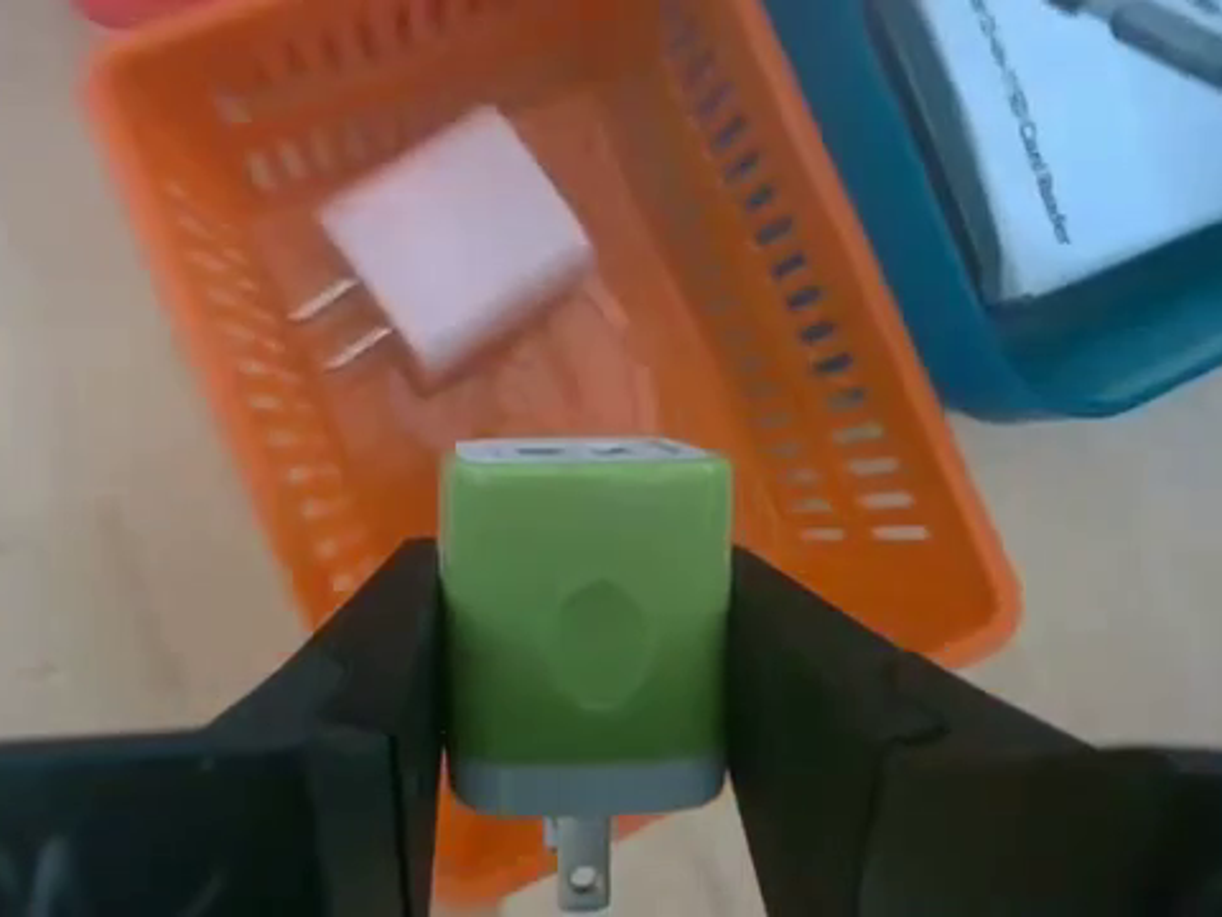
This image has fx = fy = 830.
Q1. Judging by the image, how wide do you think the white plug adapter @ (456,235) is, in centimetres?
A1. 4.3

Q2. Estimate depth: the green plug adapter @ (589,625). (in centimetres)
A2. 9.0

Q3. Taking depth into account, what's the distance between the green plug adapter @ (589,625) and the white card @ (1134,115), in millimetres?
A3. 208

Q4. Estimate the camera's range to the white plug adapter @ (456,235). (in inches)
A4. 6.6

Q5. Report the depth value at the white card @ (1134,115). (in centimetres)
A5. 19.9

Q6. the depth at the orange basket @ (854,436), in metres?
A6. 0.173

